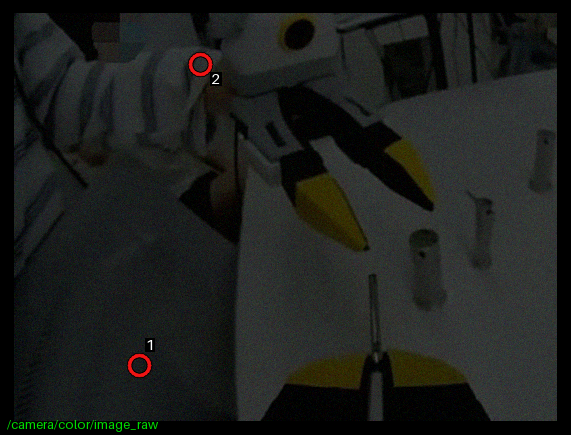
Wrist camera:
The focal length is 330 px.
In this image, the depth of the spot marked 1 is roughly 216 mm.
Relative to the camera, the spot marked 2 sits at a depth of 269 mm.
